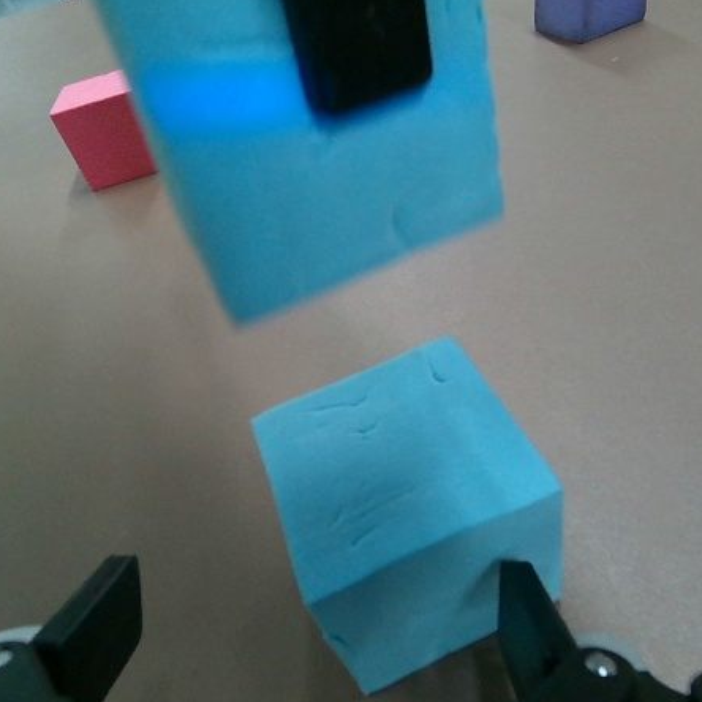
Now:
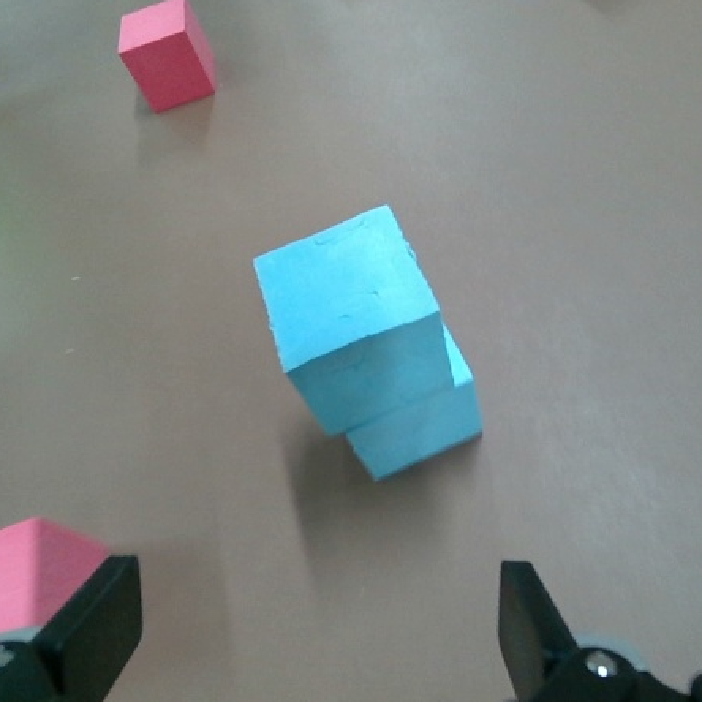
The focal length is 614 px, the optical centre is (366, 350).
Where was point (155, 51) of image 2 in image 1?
[94, 122]
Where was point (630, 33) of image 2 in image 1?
[661, 90]
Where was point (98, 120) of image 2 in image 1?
[24, 202]
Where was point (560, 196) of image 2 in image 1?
[615, 251]
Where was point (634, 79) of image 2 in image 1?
[680, 129]
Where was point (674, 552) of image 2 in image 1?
out of view
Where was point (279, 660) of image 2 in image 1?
out of view
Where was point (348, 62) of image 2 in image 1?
hidden
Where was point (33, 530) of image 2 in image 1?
out of view
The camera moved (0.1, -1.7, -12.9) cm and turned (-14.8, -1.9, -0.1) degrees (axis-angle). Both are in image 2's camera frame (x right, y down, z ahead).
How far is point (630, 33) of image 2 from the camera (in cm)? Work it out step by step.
In image 1: (661, 90)
Lens distortion: small
Corrected for the turn = (661, 90) rotated by (14.8, 1.9, 0.1) degrees = (739, -132)
Shift in y = -132 - 33 = -165 px
Pixels from centre = -132 - 350 = -482 px
Depth = (focal length * move down - pixels from centre * move ahead) / shift = (614 * (-1.7) - (-482) * (-12.9)) / (-165) = (-1043.8 - 6217.8) / (-165) = -7261.6 / (-165) = 44.0 cm
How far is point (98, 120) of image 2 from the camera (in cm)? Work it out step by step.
In image 1: (24, 202)
Lens distortion: small
Corrected for the turn = (24, 202) rotated by (14.8, 1.9, 0.1) degrees = (17, 23)
Shift in y = 23 - 120 = -97 px
Pixels from centre = 23 - 350 = -327 px
Depth = (focal length * move down - pixels from centre * move ahead) / shift = (614 * (-1.7) - (-327) * (-12.9)) / (-97) = (-1043.8 - 4218.3) / (-97) = -5262.1 / (-97) = 54.2 cm
